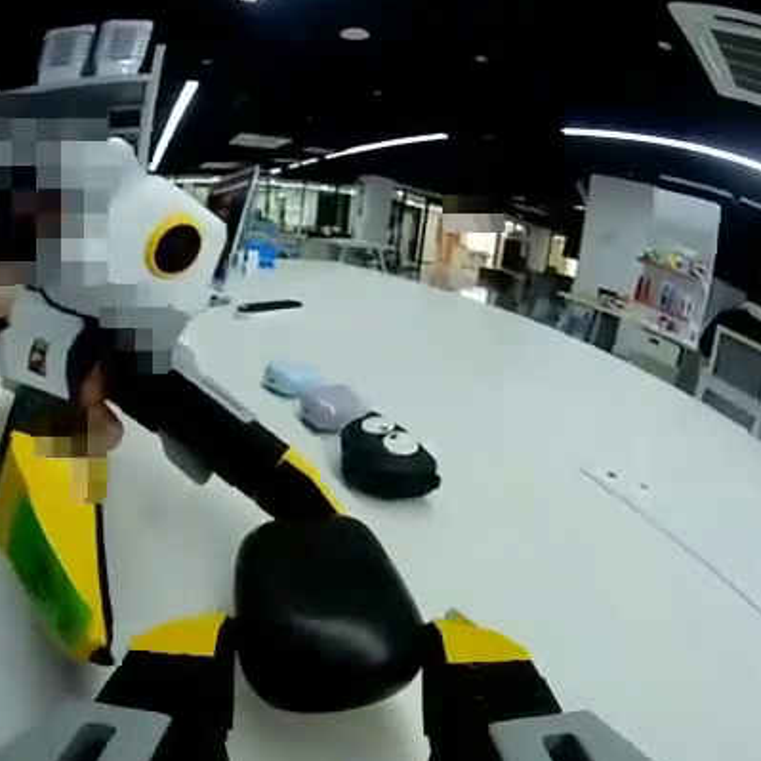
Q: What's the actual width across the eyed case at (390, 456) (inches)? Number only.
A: 2.3
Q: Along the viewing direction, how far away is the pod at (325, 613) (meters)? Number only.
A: 0.097
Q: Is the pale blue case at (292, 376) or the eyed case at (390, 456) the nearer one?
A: eyed case
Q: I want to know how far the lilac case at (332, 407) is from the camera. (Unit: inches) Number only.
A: 11.9
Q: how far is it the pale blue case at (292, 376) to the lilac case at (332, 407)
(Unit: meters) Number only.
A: 0.068
